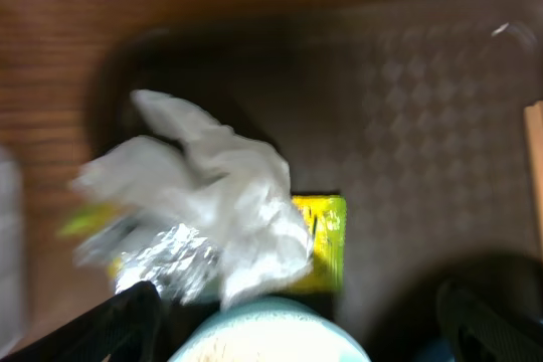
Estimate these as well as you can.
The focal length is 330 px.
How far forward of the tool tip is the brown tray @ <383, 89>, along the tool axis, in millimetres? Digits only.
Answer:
140
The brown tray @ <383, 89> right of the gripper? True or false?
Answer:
true
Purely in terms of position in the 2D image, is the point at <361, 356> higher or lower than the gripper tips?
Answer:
lower
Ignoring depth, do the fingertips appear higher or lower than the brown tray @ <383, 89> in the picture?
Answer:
lower
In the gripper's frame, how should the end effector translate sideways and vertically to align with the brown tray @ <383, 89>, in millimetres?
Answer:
53 right, 33 up
